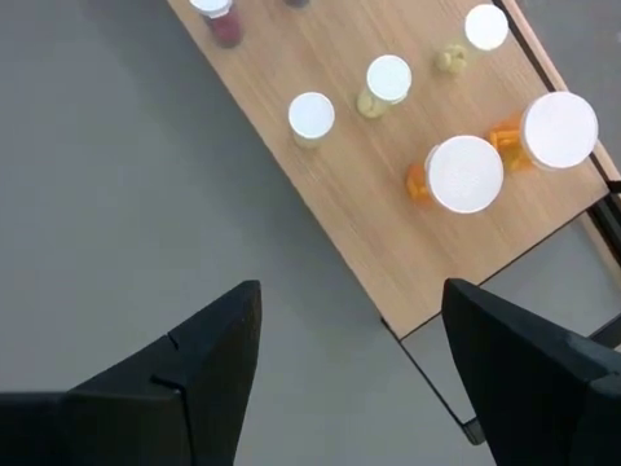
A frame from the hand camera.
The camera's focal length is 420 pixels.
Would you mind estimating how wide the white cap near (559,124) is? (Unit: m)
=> Roughly 0.044 meters.
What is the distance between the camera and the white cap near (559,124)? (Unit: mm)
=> Roughly 244 millimeters.
